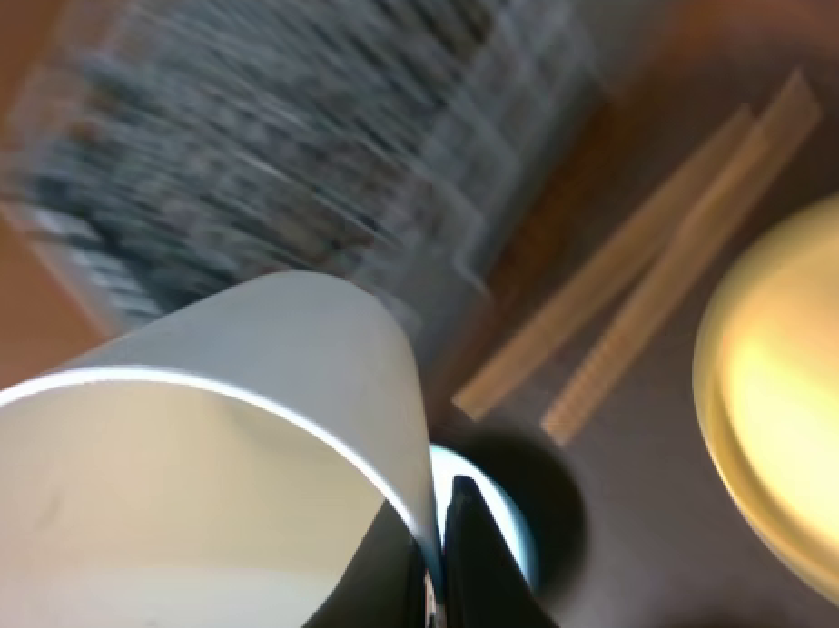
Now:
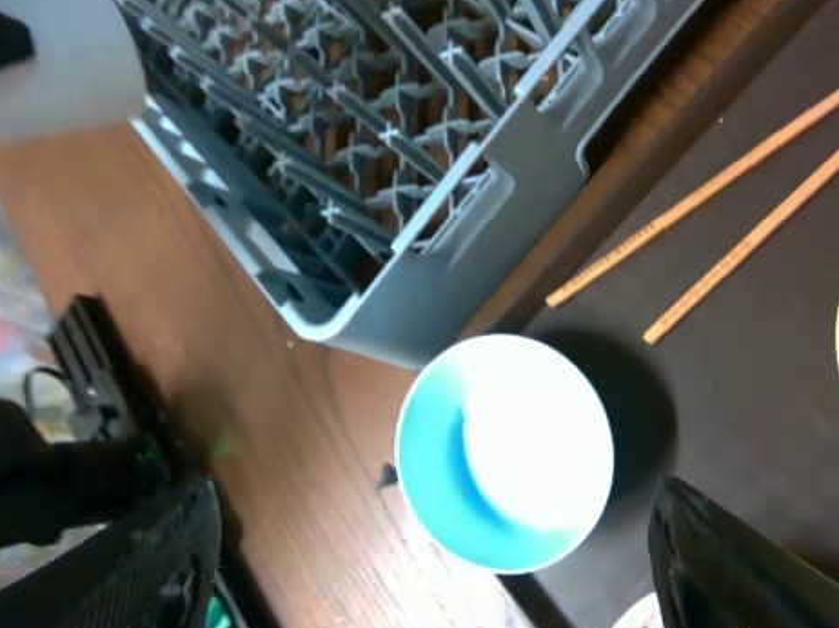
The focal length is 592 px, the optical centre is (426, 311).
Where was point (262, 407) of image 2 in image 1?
hidden
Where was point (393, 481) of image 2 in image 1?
hidden
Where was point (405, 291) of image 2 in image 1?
hidden
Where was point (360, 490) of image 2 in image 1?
hidden
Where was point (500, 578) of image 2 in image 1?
out of view
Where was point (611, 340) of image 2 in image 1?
[528, 440]
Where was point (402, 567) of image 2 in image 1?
out of view
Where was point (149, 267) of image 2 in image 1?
hidden
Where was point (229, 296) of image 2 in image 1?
hidden
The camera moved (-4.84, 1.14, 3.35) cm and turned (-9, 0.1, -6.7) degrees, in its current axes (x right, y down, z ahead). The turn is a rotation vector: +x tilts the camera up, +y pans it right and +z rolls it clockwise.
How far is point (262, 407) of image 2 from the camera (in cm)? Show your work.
In image 1: hidden, so can't triangulate
Depth ≈ 44.9 cm
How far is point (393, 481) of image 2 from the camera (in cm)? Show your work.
In image 1: hidden, so can't triangulate
Depth ≈ 38.4 cm
